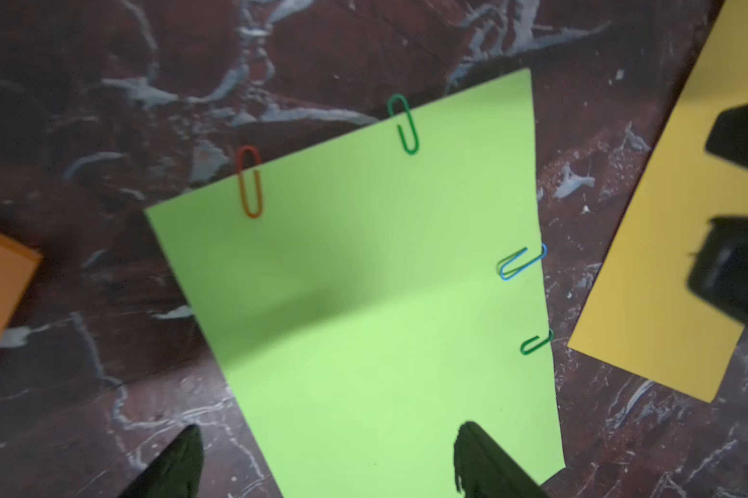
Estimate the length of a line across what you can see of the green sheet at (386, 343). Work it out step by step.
Physical size ≈ 15.1 cm
Edge pixels: (237, 399), (542, 286)
Size in pixels = √((542 - 237)² + (399 - 286)²) = 325 px
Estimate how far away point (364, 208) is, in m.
0.127
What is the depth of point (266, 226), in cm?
11.7
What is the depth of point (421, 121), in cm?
12.7
